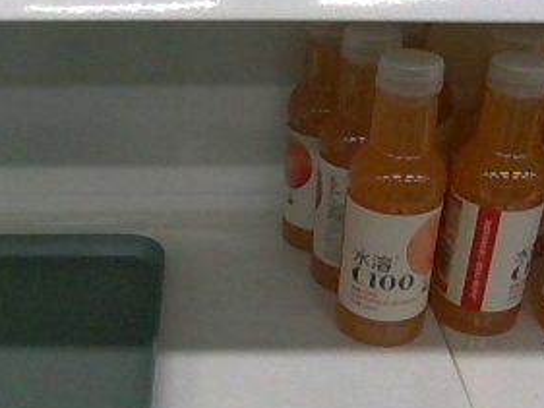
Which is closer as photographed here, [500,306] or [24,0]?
[24,0]

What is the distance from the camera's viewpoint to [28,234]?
64.3cm

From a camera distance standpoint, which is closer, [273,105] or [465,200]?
[465,200]

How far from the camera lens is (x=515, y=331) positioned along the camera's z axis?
1.859 feet

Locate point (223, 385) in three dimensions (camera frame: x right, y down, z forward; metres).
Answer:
(-0.032, 0.118, 0.500)

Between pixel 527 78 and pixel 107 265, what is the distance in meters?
0.338

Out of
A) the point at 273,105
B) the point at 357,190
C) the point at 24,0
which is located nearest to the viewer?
the point at 24,0

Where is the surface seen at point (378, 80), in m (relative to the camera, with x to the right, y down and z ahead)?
(0.064, -0.076, 0.483)

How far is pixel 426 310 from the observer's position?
1.904 ft

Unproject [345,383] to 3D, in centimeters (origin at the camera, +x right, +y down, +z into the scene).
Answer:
(4.8, 11.8, 50.7)

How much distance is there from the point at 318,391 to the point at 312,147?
195 mm

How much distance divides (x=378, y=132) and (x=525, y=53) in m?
0.107

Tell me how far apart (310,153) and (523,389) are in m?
0.228

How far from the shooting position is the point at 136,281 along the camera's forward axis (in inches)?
23.36

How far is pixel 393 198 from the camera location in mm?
494

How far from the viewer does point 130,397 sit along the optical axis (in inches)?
18.67

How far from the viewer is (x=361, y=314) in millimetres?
535

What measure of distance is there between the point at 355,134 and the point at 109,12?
0.913 feet

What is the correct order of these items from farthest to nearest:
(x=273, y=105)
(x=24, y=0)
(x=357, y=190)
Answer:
(x=273, y=105)
(x=357, y=190)
(x=24, y=0)

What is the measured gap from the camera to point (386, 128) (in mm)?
491

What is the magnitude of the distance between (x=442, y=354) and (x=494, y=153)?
141mm

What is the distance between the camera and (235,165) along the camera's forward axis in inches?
27.14
